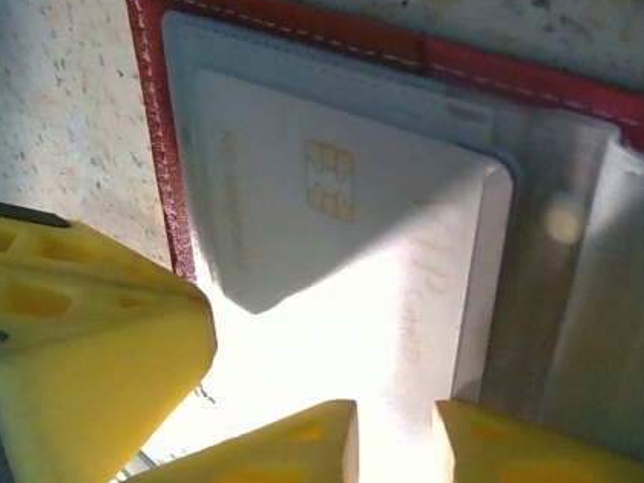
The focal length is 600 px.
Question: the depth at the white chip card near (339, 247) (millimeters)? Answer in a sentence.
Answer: The white chip card near (339, 247) sits about 90 millimetres away.

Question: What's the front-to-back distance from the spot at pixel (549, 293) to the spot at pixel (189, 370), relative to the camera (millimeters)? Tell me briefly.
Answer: 40 millimetres, approximately.

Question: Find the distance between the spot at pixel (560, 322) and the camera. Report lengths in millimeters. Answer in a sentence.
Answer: Its depth is about 73 millimetres.

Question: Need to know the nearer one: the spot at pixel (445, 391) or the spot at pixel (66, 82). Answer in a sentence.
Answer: The spot at pixel (445, 391) is closer.

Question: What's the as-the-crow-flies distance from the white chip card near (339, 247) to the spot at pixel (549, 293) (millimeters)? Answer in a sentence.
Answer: I'd say 32 millimetres.

